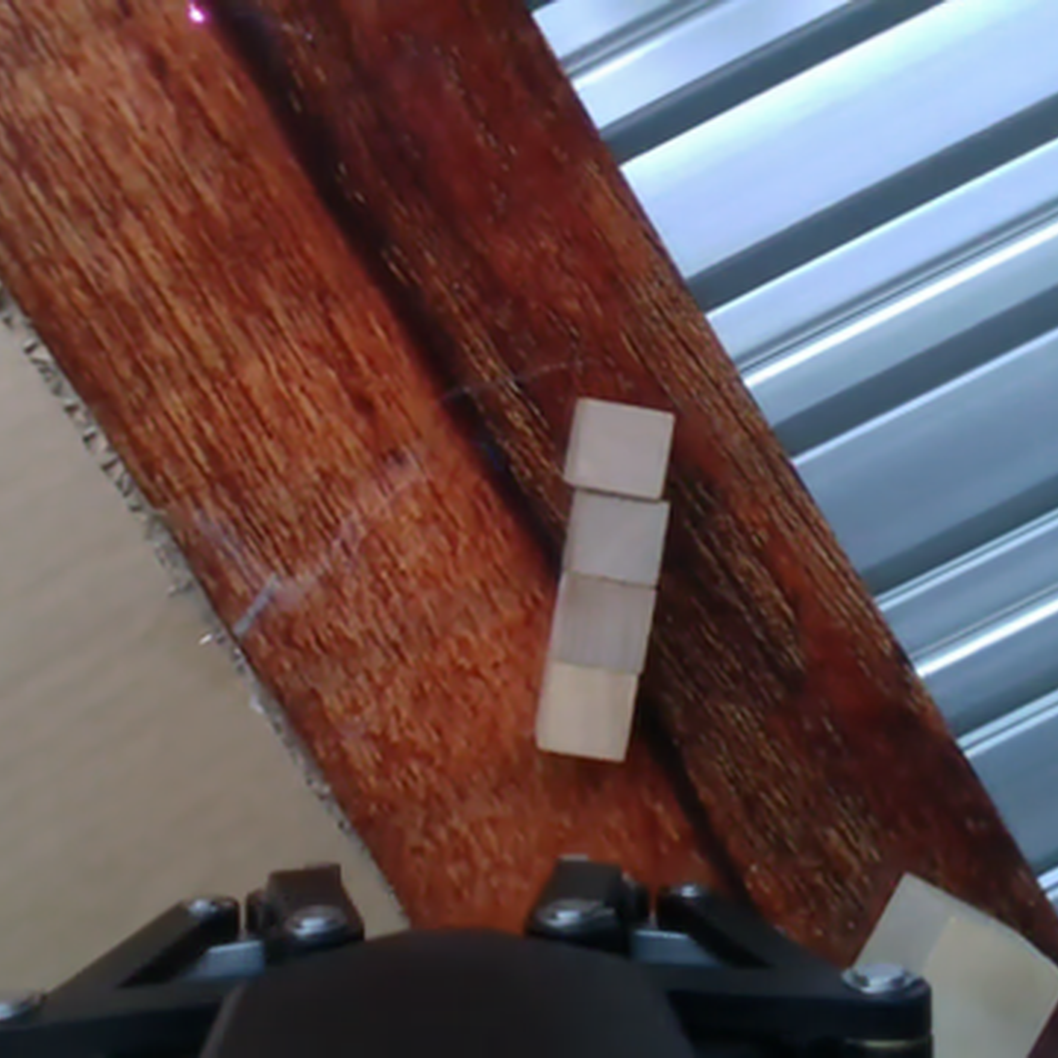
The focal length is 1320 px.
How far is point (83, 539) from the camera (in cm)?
30.2
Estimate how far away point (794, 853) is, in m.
0.316
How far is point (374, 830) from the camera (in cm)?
31.3
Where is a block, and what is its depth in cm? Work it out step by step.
Position in the image: (618, 430)
Opposite edges: (571, 440), (666, 458)
Span in the image = √((666 − 571)² + (458 − 440)²) = 97 px
True span ≈ 2.1 cm
Depth = focal length × true span ÷ span in the image = 1320 × 2.1 ÷ 97 = 28.6 cm
